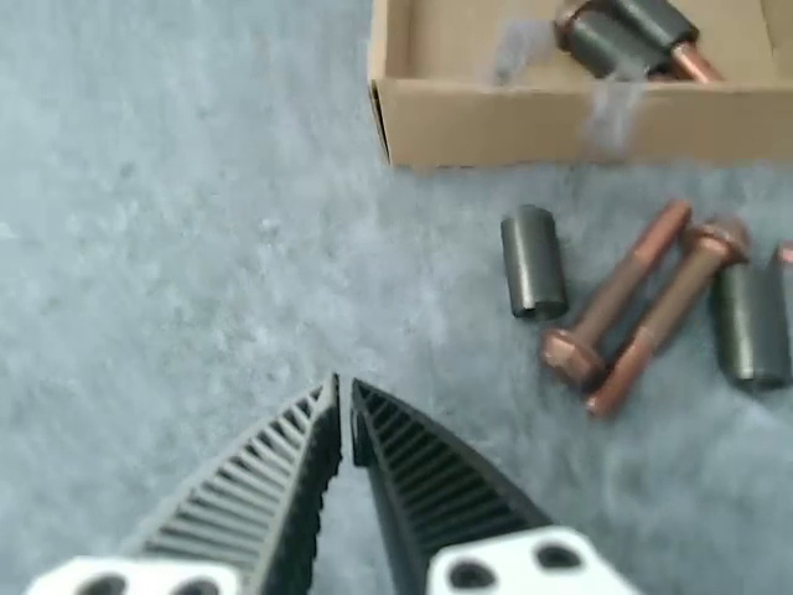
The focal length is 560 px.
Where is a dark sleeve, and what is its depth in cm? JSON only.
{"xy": [533, 262], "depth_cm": 17.4}
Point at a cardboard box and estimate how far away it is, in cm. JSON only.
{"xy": [556, 122], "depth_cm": 18.8}
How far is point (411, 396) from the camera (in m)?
0.175
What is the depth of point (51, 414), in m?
0.197
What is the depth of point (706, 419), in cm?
16.4
